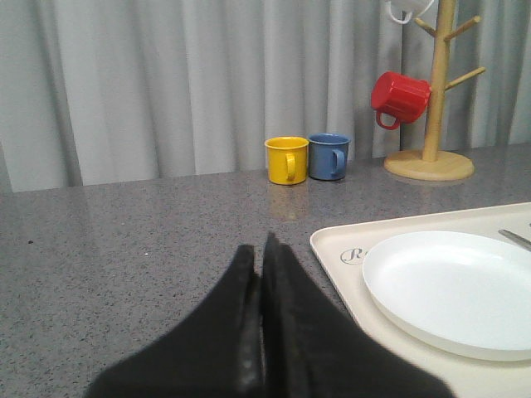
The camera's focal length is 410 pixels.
Hey, how wide's the yellow mug at pixel (286, 151)? I need it in inches.
Roughly 2.6in
open gripper how much for the blue mug at pixel (328, 148)? I need it in inches.
Roughly 2.6in
